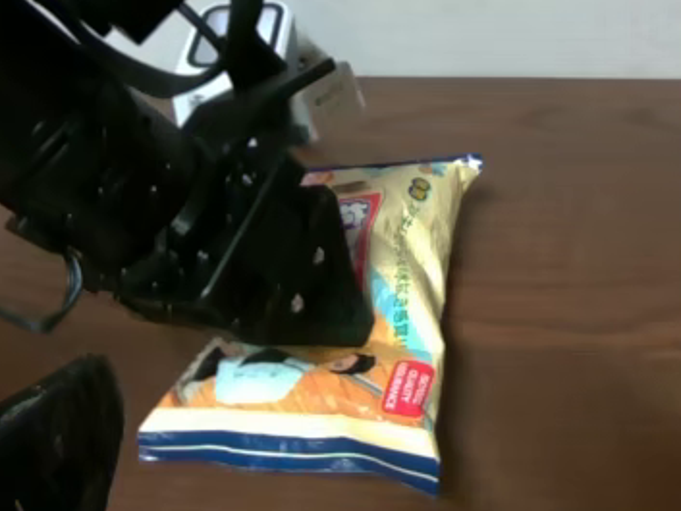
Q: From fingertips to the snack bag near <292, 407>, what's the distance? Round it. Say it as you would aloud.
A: Seventeen centimetres
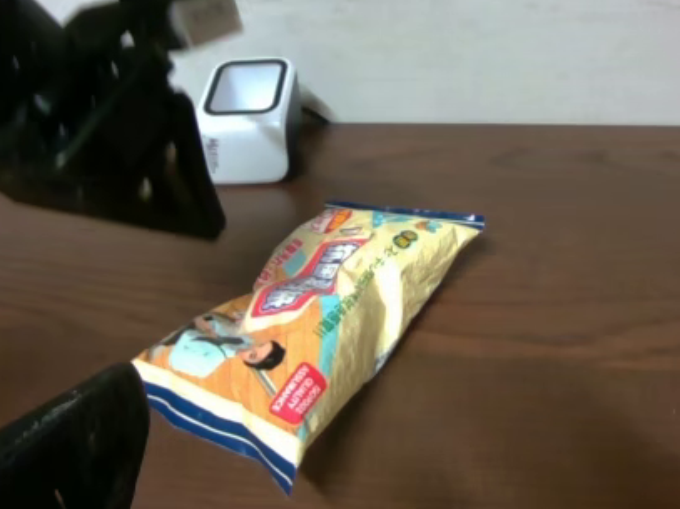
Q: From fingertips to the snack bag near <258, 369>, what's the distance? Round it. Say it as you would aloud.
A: Eighteen centimetres
